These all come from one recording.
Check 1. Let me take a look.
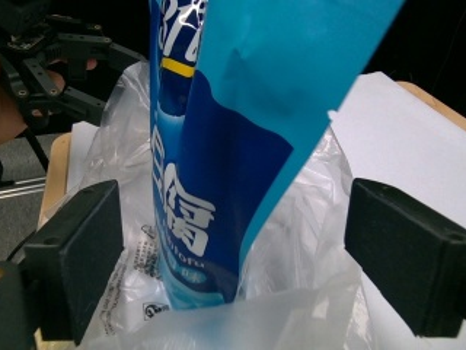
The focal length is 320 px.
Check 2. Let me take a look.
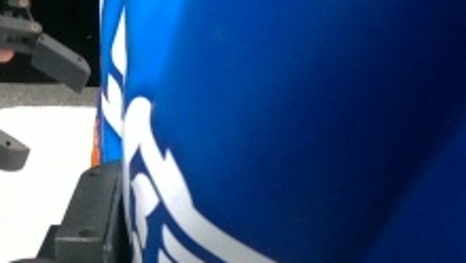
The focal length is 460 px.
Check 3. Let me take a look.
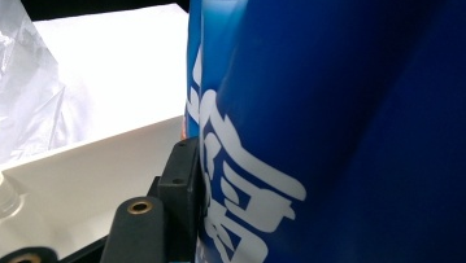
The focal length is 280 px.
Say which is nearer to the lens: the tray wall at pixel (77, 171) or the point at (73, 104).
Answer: the tray wall at pixel (77, 171)
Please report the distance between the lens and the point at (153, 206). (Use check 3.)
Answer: 0.070 metres
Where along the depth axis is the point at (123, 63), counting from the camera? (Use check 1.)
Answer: 0.301 metres
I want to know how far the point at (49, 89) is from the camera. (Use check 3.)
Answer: 0.251 metres
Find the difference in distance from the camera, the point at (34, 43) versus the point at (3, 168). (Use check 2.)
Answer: 0.047 metres
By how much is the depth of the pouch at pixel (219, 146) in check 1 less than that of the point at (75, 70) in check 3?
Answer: 0.264 metres
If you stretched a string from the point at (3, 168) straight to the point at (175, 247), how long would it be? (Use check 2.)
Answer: 0.204 metres
